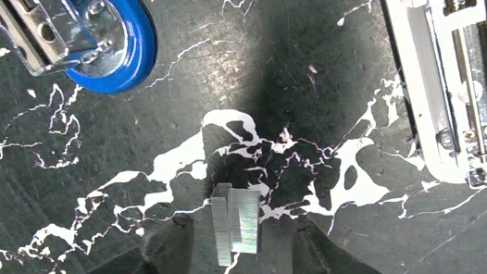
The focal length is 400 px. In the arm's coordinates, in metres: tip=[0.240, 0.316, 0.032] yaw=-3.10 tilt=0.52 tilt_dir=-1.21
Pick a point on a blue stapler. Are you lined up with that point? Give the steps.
Blue stapler: pixel (65, 6)
Going straight down, the gripper lands at: (247, 206)
Gap right in the picture ≈ -0.049 m
Gap up in the picture ≈ 0.074 m
Picture right, in the arm's axes = (cos(yaw), sin(yaw)) = (cos(-3.10), sin(-3.10)) = (-0.999, -0.042)
Picture up, in the arm's axes = (-sin(yaw), cos(yaw)) = (0.042, -0.999)
Move = gap right × picture right + gap up × picture up = -0.049 × (-0.999, -0.042) + 0.074 × (0.042, -0.999) = (0.052, -0.072) m
New position = tip + move = (0.240, 0.316) + (0.052, -0.072) = (0.292, 0.244) m
Length of the move = √(0.052² + (-0.072)²) = 0.089 m
Lined up (within 0.02 m)? 0.089 ≥ 0.02, so no
